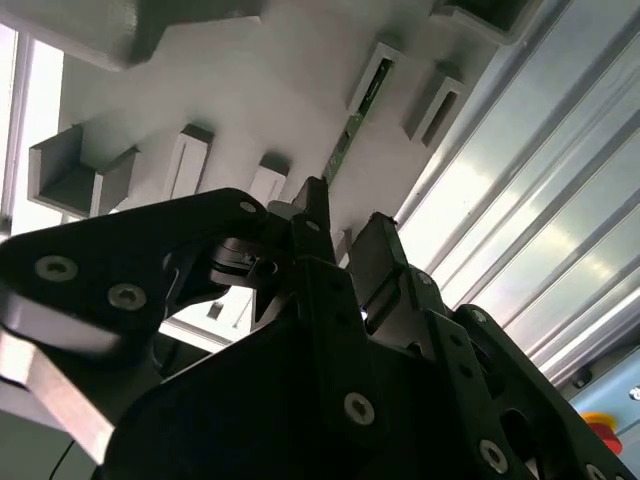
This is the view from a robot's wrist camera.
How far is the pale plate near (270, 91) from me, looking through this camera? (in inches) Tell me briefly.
Depth: 8.4 in.

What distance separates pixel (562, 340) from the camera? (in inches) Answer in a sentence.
The camera is 12.1 in from pixel (562, 340).

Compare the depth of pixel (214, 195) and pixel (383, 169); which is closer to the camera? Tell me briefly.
Going with pixel (214, 195).

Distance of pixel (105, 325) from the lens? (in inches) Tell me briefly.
Depth: 2.5 in.

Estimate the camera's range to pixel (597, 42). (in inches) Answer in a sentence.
Its depth is about 7.9 in.

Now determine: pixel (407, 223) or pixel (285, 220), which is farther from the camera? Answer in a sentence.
Pixel (407, 223) is the farther one.

